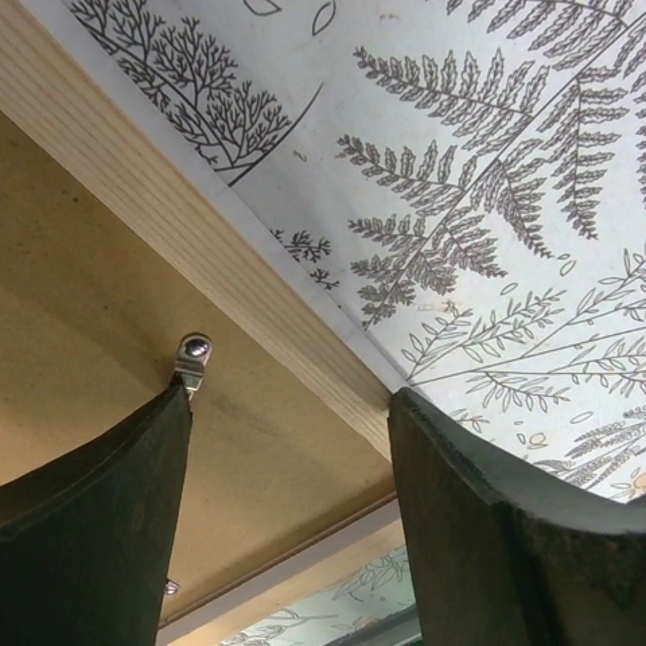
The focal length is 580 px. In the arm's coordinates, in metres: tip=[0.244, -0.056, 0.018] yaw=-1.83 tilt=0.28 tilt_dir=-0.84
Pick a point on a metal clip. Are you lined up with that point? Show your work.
Metal clip: at (195, 346)
Going straight down, the gripper lands at: (284, 385)
Error right in the picture: about -0.022 m
Error up in the picture: about 0.016 m
Picture right, in the arm's axes = (cos(yaw), sin(yaw)) = (cos(-1.83), sin(-1.83)) = (-0.256, -0.967)
Picture up, in the arm's axes = (-sin(yaw), cos(yaw)) = (0.967, -0.256)
Move = error right * picture right + error up * picture up = -0.022 * (-0.256, -0.967) + 0.016 * (0.967, -0.256) = (0.021, 0.017) m
Goal = tip + move = (0.244, -0.056) + (0.021, 0.017) = (0.265, -0.039) m
Distance to move = sqrt(0.021^2 + 0.017^2) = 0.027 m
Lined up (within 0.02 m)? 0.027 >= 0.02, so no
